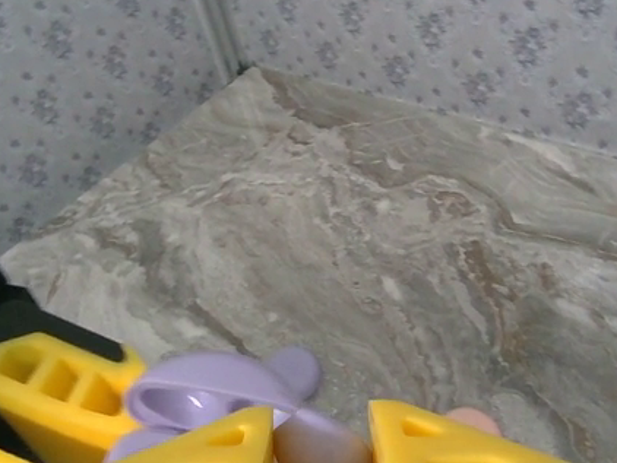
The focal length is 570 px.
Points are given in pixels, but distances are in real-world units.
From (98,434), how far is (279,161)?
57.4 centimetres

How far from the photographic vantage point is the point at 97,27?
756 mm

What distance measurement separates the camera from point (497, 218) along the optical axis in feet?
1.851

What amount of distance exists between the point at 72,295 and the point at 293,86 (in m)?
0.418

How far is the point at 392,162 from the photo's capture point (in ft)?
2.158

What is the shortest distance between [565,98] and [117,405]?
583mm

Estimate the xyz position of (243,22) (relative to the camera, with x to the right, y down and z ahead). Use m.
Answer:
(-0.101, -0.324, 0.875)

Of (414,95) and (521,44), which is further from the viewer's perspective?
(414,95)

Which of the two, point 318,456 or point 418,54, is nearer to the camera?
point 318,456

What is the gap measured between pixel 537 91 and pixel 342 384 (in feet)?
1.270

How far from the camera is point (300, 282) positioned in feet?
1.843

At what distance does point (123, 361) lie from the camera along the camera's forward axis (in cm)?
16.2

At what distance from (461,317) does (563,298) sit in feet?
0.288

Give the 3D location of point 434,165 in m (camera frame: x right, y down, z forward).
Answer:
(0.143, -0.074, 0.640)

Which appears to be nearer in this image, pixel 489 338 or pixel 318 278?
pixel 489 338

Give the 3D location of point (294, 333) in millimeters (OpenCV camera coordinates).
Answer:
(-12, 92, 521)

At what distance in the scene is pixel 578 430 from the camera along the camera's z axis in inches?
16.04

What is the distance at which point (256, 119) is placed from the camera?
0.786 meters

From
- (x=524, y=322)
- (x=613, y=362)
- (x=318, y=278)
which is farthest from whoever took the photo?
(x=318, y=278)

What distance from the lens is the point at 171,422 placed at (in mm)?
144

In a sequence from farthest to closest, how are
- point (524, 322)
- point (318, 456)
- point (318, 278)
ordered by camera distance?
point (318, 278) → point (524, 322) → point (318, 456)

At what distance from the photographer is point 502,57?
2.029 feet

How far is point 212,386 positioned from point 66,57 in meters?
0.718
